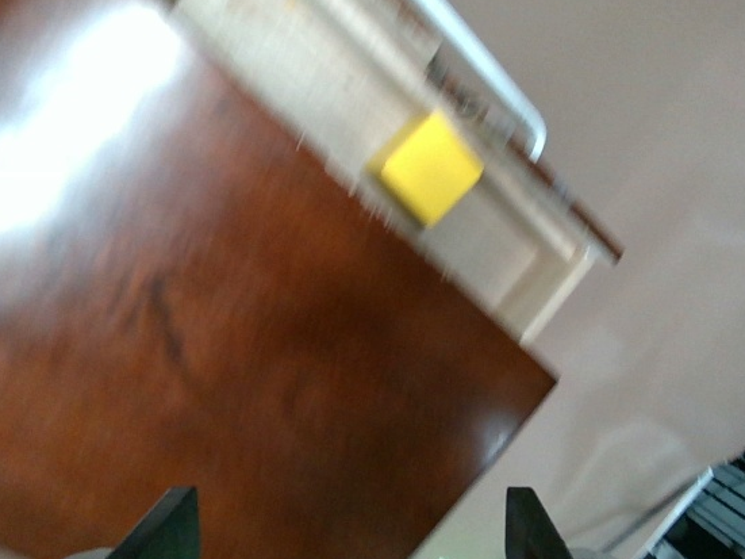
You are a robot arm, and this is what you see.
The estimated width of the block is 5.7 centimetres.
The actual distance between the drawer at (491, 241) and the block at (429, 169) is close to 10.0 centimetres.
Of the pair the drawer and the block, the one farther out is the drawer.
